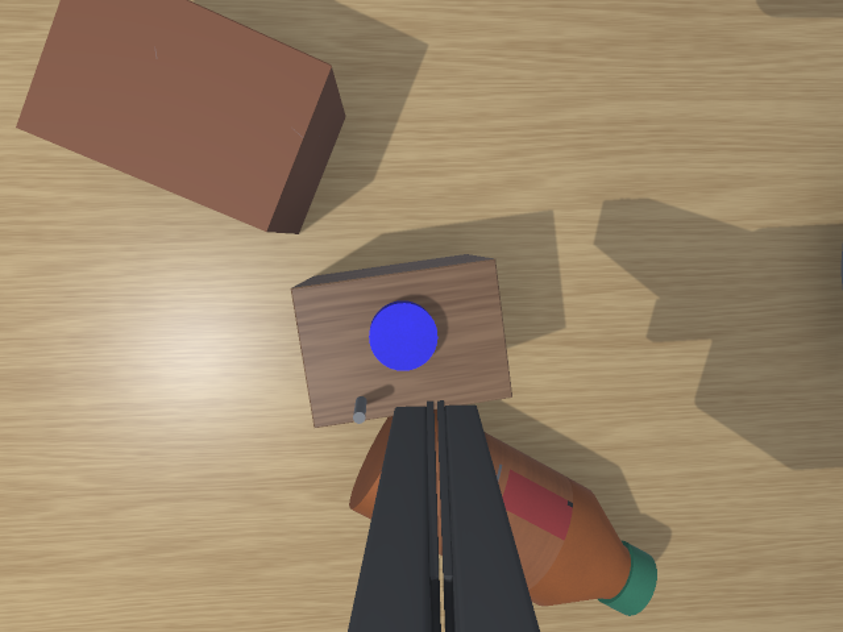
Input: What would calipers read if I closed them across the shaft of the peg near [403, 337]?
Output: 0.024 meters
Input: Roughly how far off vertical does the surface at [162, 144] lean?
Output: 90 deg
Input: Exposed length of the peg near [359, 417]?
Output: 0.021 meters
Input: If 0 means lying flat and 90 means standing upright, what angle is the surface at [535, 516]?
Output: 27 deg
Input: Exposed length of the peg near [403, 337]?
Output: 0.009 meters
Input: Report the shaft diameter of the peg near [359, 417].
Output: 0.004 meters
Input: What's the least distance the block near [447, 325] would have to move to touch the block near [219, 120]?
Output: 0.021 meters
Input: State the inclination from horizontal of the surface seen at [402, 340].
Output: 0 deg
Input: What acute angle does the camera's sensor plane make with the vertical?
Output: 82 deg
